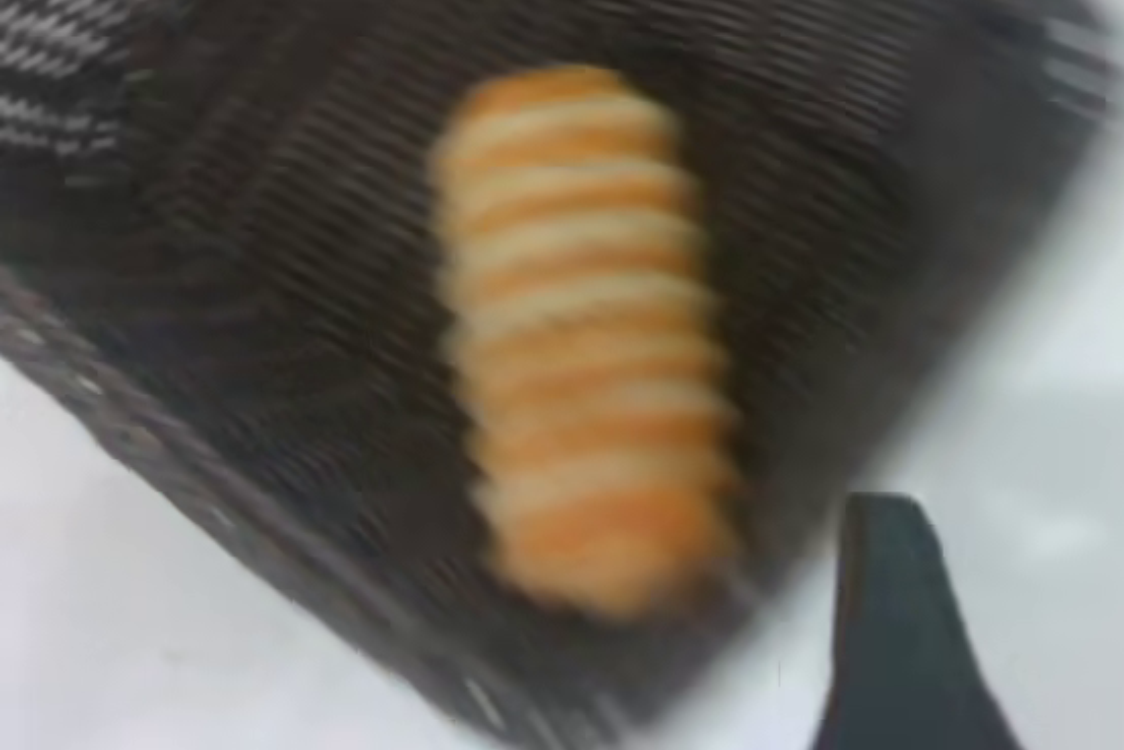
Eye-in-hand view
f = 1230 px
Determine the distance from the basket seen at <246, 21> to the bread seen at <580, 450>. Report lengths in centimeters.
Roughly 20.2 centimeters
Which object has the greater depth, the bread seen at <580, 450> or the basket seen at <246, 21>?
The basket
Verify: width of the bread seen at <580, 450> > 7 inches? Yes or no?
No
